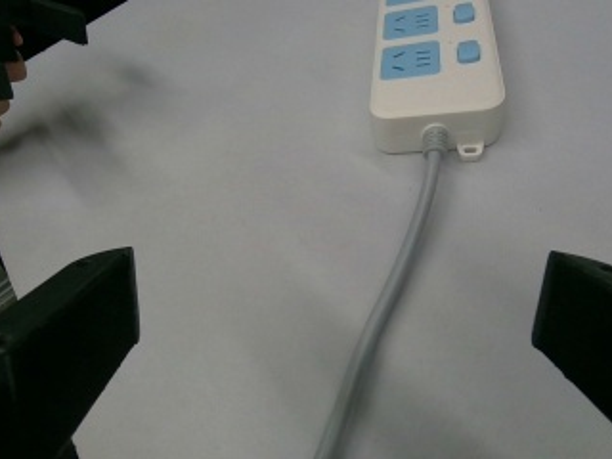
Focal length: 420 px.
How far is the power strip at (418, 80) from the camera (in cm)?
22.5
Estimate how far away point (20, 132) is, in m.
0.399
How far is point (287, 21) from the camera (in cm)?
37.8
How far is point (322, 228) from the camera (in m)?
0.231
